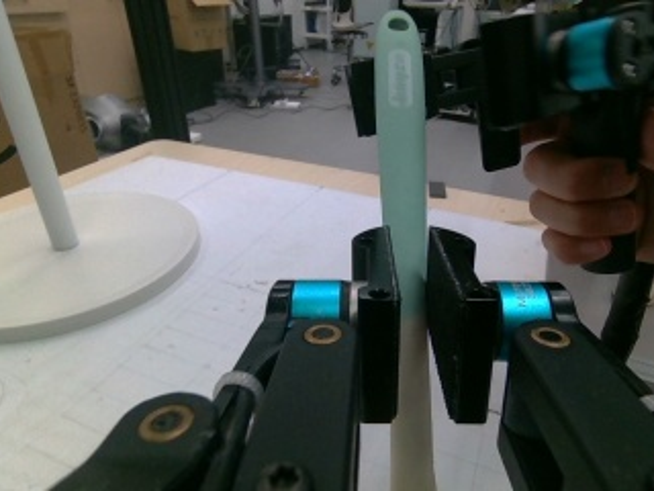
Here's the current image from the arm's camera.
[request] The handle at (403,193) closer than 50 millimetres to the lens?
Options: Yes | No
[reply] No
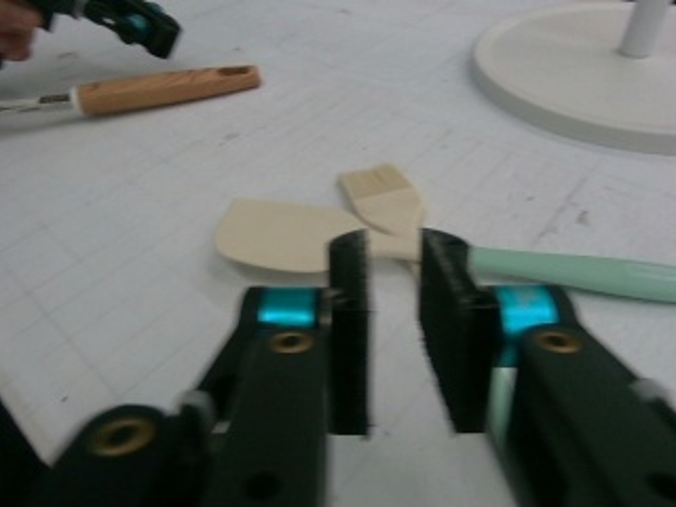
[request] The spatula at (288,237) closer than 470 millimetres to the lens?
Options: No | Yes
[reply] Yes
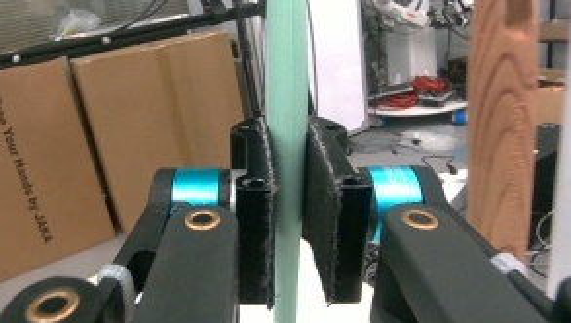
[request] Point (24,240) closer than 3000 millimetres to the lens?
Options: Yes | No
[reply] Yes
